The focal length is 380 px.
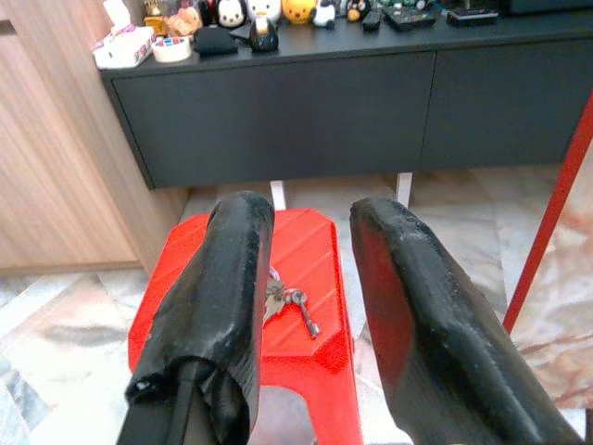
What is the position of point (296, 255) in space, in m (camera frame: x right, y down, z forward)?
(-0.001, 0.056, 0.531)

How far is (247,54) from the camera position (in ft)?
2.939

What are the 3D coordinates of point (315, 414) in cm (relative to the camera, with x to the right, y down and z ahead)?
(2.5, 26.3, 49.3)

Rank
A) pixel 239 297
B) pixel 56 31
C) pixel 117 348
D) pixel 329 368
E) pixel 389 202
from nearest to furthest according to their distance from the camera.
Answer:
pixel 239 297
pixel 389 202
pixel 329 368
pixel 56 31
pixel 117 348

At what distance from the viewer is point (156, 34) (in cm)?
102.2

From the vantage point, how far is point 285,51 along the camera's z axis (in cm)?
88.6

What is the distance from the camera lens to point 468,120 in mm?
949

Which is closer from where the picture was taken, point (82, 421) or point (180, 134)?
point (82, 421)

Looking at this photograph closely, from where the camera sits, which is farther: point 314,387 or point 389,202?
point 314,387

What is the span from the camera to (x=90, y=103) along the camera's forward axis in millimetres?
857

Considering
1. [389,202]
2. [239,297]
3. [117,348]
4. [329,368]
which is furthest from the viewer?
[117,348]

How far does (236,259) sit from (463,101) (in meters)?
0.990

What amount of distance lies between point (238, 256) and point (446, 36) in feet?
3.157

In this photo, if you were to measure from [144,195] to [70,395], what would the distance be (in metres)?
0.526

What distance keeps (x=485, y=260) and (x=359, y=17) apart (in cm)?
76.5

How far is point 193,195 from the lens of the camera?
1.428 m

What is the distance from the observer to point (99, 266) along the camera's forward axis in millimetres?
1093

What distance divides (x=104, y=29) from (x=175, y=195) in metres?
0.530

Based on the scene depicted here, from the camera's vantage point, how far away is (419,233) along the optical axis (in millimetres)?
73

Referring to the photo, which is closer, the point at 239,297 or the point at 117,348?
the point at 239,297

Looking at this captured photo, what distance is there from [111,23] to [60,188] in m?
0.437

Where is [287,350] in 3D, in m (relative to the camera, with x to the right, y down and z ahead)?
(-0.010, 0.150, 0.417)

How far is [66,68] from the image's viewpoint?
2.583ft
